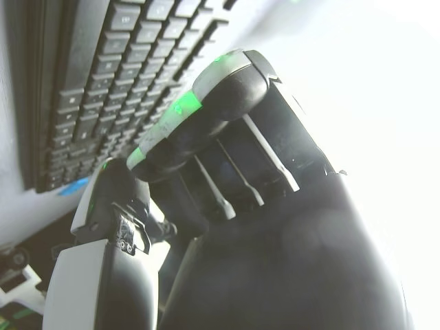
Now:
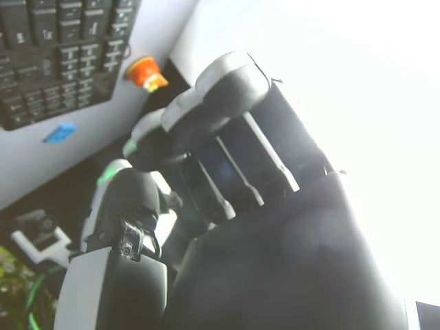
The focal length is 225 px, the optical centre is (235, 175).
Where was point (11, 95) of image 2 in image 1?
[56, 170]
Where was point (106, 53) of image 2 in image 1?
[139, 133]
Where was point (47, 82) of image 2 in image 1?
[87, 157]
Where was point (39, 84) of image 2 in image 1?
[80, 159]
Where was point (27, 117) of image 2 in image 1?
[60, 182]
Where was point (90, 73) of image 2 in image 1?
[121, 147]
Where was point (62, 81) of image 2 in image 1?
[99, 155]
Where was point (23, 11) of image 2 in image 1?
[93, 120]
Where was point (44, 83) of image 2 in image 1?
[84, 158]
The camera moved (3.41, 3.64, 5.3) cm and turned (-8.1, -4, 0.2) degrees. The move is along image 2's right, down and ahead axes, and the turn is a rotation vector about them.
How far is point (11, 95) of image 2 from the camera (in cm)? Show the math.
In image 1: (56, 170)
Lens distortion: too large to triangulate
Depth by eye ~ 21.7 cm
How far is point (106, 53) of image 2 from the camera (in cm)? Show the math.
In image 1: (139, 133)
Lens distortion: small
Corrected for the turn = (139, 133) rotated by (8.1, 4, -0.2) degrees = (154, 101)
Shift in x = 154 - 106 = 48 px
Pixels from centre = 154 - 235 = -81 px
Depth = (focal length * move right - pixels from centre * move ahead) / shift = (225 * 3.41 - (-81) * 5.3) / 48 = (767.25 - (-429.3)) / 48 = 1196.55 / 48 = 24.9 cm
